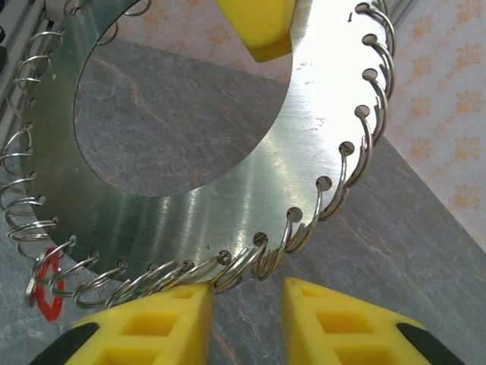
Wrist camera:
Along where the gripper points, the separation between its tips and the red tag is 7.5 cm.
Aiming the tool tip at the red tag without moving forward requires 13.7 cm left and 10.2 cm down.
